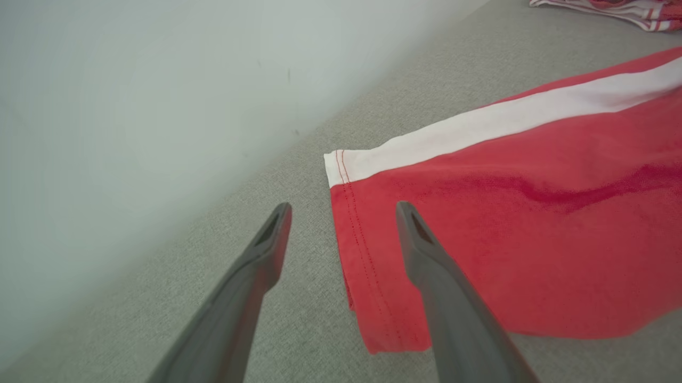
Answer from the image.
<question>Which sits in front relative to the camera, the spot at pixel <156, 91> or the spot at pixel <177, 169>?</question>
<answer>spot at pixel <156, 91></answer>
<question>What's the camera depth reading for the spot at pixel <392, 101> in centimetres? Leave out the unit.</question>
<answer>32.6</answer>
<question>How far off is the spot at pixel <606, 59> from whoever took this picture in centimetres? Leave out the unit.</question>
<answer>29.0</answer>
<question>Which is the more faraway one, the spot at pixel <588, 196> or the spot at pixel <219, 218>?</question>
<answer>spot at pixel <219, 218></answer>
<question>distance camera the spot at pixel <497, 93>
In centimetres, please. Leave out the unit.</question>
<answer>29.4</answer>
